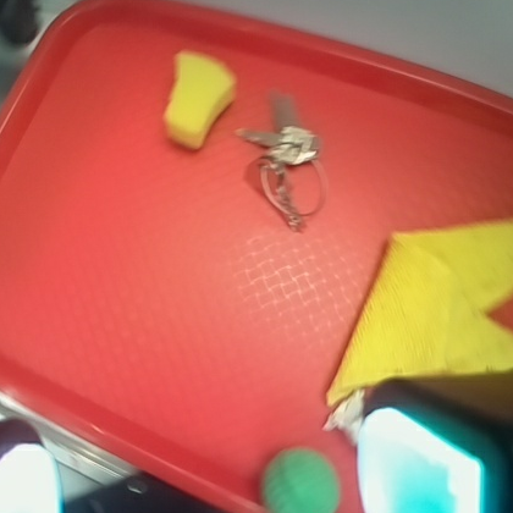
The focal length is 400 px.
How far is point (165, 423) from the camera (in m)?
0.24
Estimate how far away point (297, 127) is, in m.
0.26
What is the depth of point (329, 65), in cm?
26.2
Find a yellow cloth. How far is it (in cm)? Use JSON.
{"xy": [424, 324], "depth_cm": 21.3}
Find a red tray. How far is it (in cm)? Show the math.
Pixel: (112, 277)
Endpoints: (166, 480), (379, 54)
Size in the image = √((379 - 166)² + (480 - 54)²) = 476 px
Actual size ≈ 29.4 cm
Depth = focal length · actual size / size in the image = 400 · 29.4 / 476 = 24.7 cm
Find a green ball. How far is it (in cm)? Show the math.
Pixel: (299, 479)
Endpoints: (263, 489), (338, 489)
Size in the image = 338 - 263 = 75 px
Actual size ≈ 3.8 cm
Depth = focal length · actual size / size in the image = 400 · 3.8 / 75 = 20.3 cm
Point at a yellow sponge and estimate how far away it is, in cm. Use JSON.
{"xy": [204, 86], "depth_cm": 24.5}
